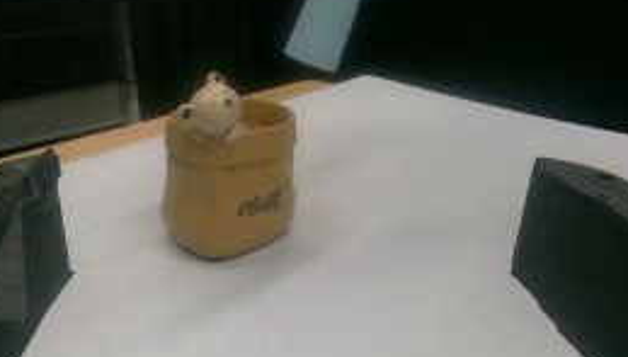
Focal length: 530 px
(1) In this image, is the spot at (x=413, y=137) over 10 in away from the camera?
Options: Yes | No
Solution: Yes
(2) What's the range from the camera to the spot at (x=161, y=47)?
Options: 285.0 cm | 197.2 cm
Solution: 197.2 cm
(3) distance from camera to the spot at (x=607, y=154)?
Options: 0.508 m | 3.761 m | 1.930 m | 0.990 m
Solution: 0.508 m
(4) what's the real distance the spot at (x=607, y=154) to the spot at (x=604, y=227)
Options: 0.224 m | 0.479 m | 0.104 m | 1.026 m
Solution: 0.479 m
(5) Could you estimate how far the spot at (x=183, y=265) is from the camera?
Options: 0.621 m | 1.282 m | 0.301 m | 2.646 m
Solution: 0.301 m
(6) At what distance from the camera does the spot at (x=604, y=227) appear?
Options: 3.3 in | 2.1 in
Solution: 3.3 in
